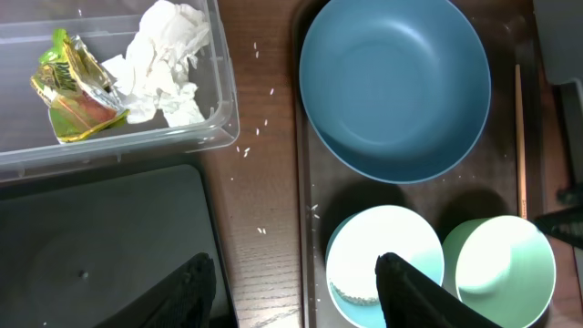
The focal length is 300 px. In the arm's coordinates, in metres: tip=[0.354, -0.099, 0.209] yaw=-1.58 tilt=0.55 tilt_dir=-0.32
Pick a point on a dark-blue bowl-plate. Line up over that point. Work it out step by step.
Dark-blue bowl-plate: pixel (395, 90)
Where the gripper would land: (253, 209)
Gap right in the image ~ 0.156 m
Gap up in the image ~ 0.133 m
Image right, in the arm's axes = (cos(yaw), sin(yaw)) = (cos(-1.58), sin(-1.58)) = (-0.009, -1.000)
Image up, in the arm's axes = (-sin(yaw), cos(yaw)) = (1.000, -0.009)
Move = gap right * image right + gap up * image up = 0.156 * (-0.009, -1.000) + 0.133 * (1.000, -0.009) = (0.132, -0.157) m
New position = tip + move = (0.354, -0.099) + (0.132, -0.157) = (0.486, -0.256) m
Distance to move = sqrt(0.132**2 + (-0.157)**2) = 0.205 m
Lined up to begin with (within 0.02 m)? 0.205 >= 0.02, so no
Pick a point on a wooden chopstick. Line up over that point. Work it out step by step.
Wooden chopstick: pixel (521, 158)
Where the gripper would land: (253, 209)
Gap right in the image ~ 0.320 m
Gap up in the image ~ 0.061 m
Image right, in the arm's axes = (cos(yaw), sin(yaw)) = (cos(-1.58), sin(-1.58)) = (-0.009, -1.000)
Image up, in the arm's axes = (-sin(yaw), cos(yaw)) = (1.000, -0.009)
Move = gap right * image right + gap up * image up = 0.320 * (-0.009, -1.000) + 0.061 * (1.000, -0.009) = (0.058, -0.321) m
New position = tip + move = (0.354, -0.099) + (0.058, -0.321) = (0.412, -0.420) m
Distance to move = sqrt(0.058**2 + (-0.321)**2) = 0.326 m
Lined up to begin with (within 0.02 m)? 0.326 >= 0.02, so no
